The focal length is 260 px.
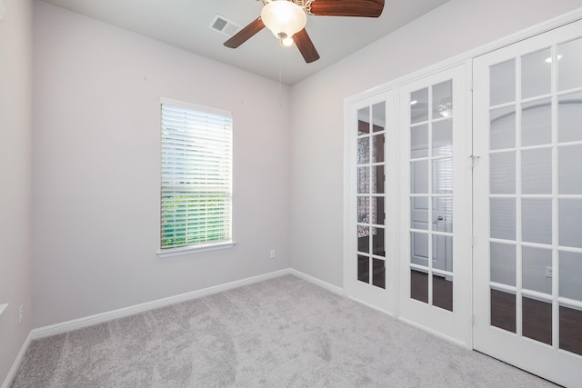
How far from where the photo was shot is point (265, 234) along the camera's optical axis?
3.96 meters

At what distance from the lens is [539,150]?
6.23ft

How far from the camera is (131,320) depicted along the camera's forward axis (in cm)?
269

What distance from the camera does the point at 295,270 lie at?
413cm

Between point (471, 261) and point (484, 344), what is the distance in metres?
0.67

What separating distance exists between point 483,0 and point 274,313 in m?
3.49

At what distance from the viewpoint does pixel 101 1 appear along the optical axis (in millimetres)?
2375

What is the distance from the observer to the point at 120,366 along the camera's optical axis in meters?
1.98

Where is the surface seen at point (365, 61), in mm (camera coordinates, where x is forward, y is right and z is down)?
(3100, 888, -1592)

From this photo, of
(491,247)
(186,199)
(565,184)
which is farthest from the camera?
(186,199)

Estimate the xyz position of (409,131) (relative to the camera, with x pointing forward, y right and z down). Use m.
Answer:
(2.65, 1.22, -0.64)

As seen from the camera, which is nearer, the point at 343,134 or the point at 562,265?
the point at 562,265

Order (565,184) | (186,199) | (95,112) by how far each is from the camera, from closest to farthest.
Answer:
1. (565,184)
2. (95,112)
3. (186,199)

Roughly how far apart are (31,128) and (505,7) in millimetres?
4105

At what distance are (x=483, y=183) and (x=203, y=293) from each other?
10.7 ft

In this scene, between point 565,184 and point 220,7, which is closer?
point 565,184

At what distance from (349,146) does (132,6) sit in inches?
105

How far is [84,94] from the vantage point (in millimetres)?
2572

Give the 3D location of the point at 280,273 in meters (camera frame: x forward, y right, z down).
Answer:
(4.09, -0.17, 1.25)

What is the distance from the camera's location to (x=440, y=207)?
98.2 inches

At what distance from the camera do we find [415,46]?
8.59ft

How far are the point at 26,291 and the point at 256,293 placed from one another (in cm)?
222

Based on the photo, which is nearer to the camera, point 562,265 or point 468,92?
point 562,265
